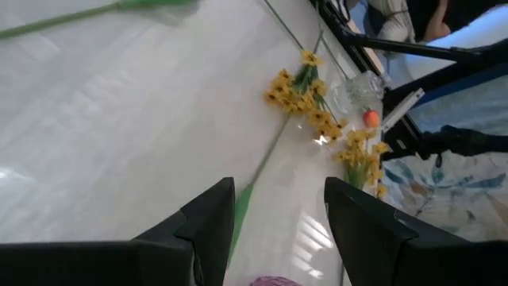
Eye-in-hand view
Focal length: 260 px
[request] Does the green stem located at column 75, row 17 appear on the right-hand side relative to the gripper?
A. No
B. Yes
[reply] A. No
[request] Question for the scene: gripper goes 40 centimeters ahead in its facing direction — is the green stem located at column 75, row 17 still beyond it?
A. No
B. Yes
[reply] A. No
